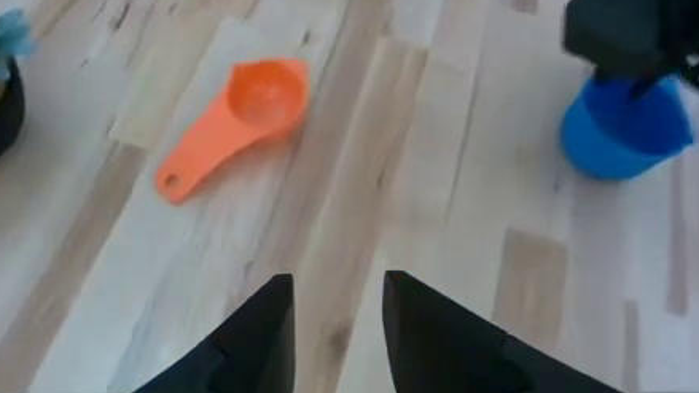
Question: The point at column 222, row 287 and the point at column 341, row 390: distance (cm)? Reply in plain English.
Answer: Between the point at column 222, row 287 and the point at column 341, row 390, the distance is 10.1 cm.

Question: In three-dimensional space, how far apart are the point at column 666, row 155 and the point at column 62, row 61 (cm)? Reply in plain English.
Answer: As the crow flies, the point at column 666, row 155 to the point at column 62, row 61 is 46.4 cm.

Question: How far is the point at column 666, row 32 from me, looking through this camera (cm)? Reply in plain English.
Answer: By my estimate, the point at column 666, row 32 is 27.1 cm from the camera.

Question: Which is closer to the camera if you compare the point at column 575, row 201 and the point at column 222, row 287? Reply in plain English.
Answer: Depth-wise, of the point at column 575, row 201 and the point at column 222, row 287, the nearer is the point at column 222, row 287.

